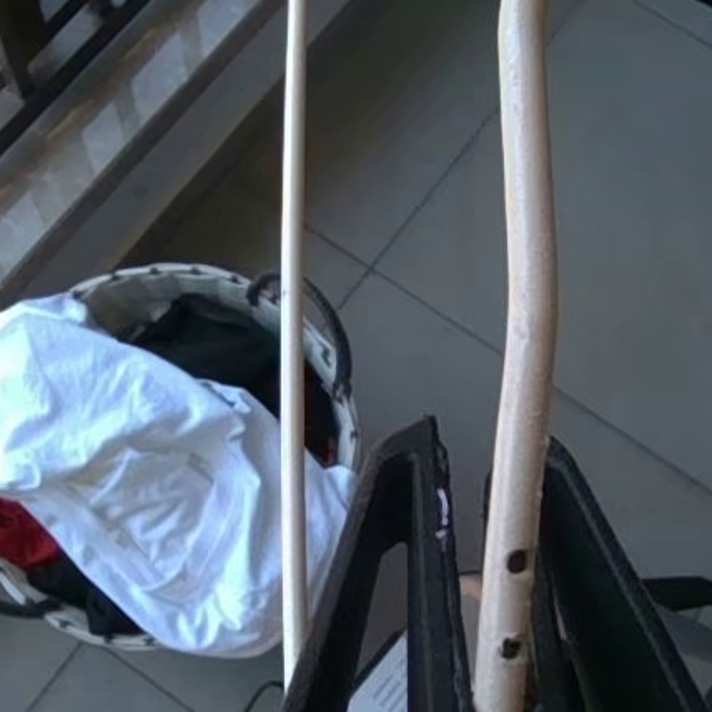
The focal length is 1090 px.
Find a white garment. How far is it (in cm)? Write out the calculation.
Position in the image: (69, 425)
Edges: (61, 546), (185, 373)
Size in the image = sqrt((185 - 61)^2 + (546 - 373)^2) = 213 px
Physical size ≈ 19.2 cm
Depth = focal length * physical size / size in the image = 1090 * 19.2 / 213 = 98.3 cm
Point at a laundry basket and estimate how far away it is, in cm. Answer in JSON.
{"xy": [127, 296], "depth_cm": 105.3}
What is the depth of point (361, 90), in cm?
149.6
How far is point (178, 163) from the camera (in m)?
1.326
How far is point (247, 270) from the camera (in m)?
1.420
